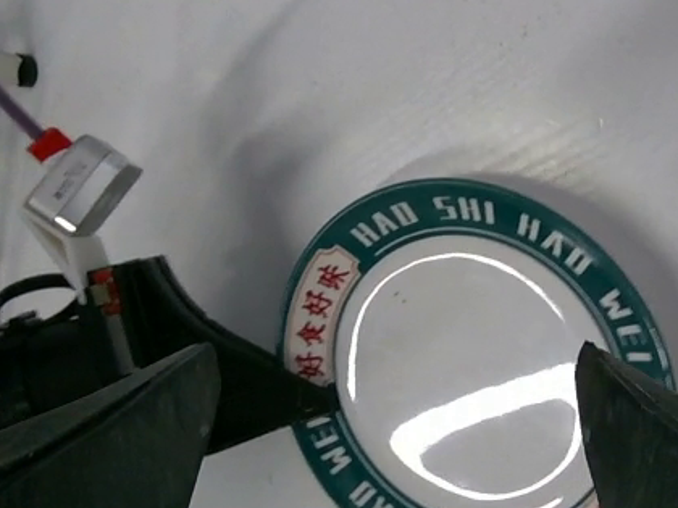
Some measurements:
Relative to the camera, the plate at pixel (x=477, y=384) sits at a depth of 30 centimetres.
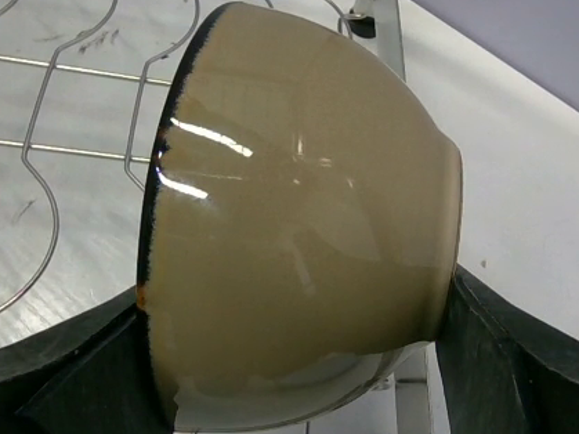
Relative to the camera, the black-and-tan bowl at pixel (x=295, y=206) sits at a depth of 10 centimetres.
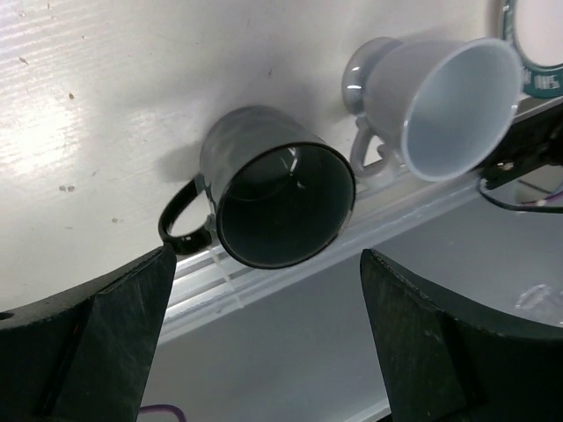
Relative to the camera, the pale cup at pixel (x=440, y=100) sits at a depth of 24 centimetres.
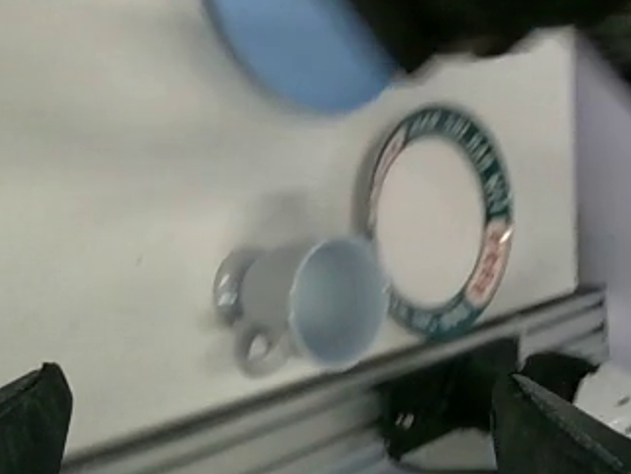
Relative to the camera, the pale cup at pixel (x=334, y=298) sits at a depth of 52 centimetres.
